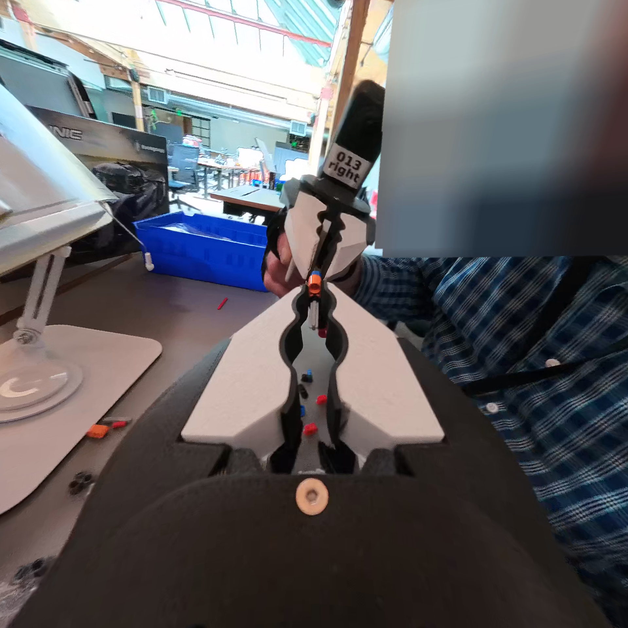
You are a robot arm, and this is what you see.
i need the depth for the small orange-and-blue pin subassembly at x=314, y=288 ~0.140 m.
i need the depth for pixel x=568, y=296 ~0.232 m.
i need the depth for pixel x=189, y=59 ~4.752 m.
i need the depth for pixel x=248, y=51 ~4.816 m.
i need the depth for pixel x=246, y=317 ~0.477 m.
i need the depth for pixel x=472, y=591 ~0.039 m.
